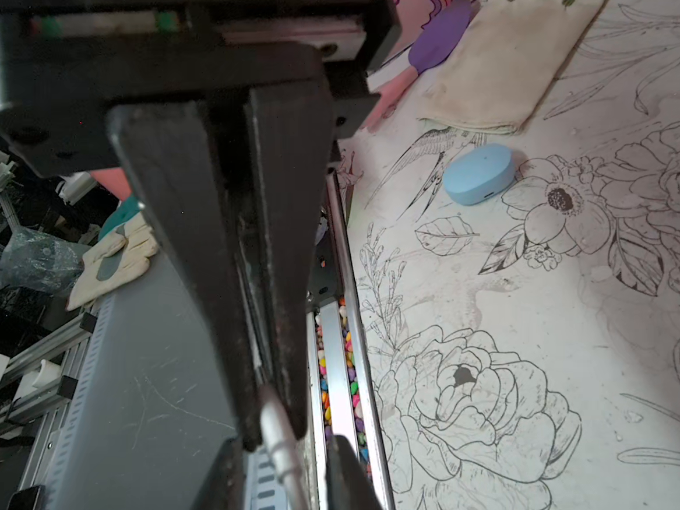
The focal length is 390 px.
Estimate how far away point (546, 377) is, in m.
0.260
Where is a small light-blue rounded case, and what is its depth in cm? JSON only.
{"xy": [482, 172], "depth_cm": 34.4}
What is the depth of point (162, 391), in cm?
50.0
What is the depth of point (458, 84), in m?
0.440
